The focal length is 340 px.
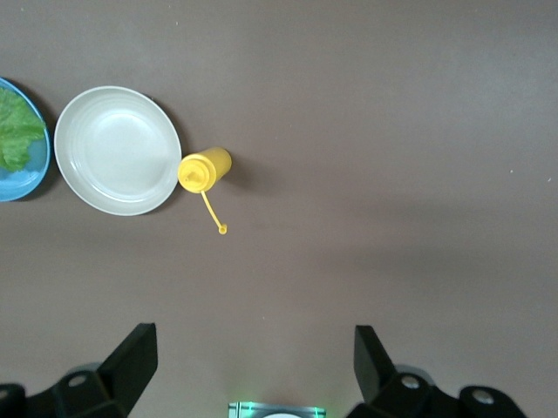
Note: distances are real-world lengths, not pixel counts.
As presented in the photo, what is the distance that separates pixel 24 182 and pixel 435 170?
2.207ft

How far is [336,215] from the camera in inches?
22.30

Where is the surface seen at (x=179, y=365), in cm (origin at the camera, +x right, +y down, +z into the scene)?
(-19.9, 30.3, 65.4)

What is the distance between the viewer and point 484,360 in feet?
2.092

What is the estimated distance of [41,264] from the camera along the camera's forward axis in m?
0.601

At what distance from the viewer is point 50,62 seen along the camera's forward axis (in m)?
0.511

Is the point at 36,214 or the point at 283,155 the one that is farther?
the point at 36,214

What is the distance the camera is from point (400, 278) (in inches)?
23.43

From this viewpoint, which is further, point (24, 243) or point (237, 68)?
point (24, 243)

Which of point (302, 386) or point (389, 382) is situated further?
point (302, 386)

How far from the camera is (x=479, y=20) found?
485mm

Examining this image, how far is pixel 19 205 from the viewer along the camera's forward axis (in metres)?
0.573

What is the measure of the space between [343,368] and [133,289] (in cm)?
42.4

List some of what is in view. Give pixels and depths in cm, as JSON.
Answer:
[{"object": "lettuce", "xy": [15, 136], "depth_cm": 50.9}]

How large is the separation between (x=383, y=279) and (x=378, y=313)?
0.068 metres

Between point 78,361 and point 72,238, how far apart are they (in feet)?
0.852

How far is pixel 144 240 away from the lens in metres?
0.586

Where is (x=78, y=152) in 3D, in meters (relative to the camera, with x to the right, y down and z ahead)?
(-0.324, -0.093, 0.537)
